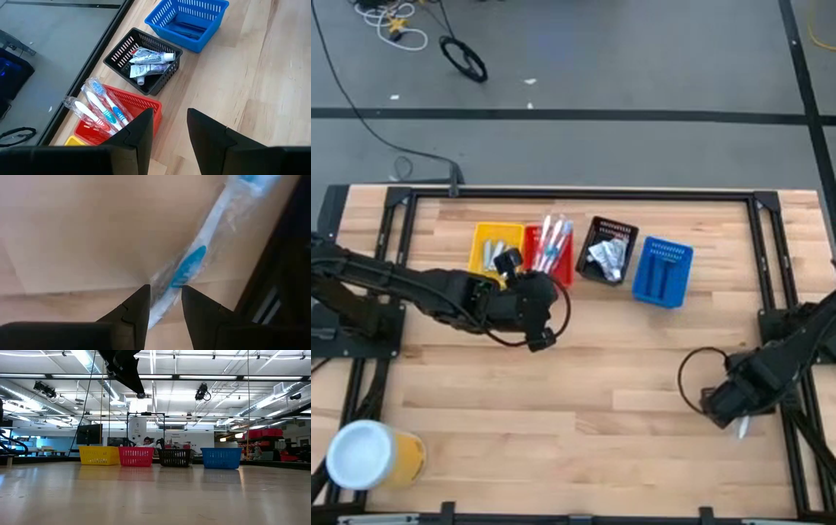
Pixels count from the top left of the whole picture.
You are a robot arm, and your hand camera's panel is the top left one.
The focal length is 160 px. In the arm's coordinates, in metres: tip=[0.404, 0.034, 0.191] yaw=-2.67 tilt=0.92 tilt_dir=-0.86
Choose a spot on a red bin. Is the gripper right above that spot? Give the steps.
Red bin: at (129, 109)
Where the gripper would land: (197, 154)
Error right in the image ≈ -0.134 m
Error up in the image ≈ 0.098 m
Image right, in the arm's axes = (cos(yaw), sin(yaw)) = (cos(-2.67), sin(-2.67)) = (-0.891, -0.454)
Image up, in the arm's axes = (-sin(yaw), cos(yaw)) = (0.454, -0.891)
Move = error right × image right + error up × image up = -0.134 × (-0.891, -0.454) + 0.098 × (0.454, -0.891) = (0.164, -0.026) m
Target = tip + move = (0.404, 0.034) + (0.164, -0.026) = (0.568, 0.008) m
Length of the move = √(0.164² + (-0.026)²) = 0.166 m
Lined up (within 0.02 m)? 0.166 ≥ 0.02, so no
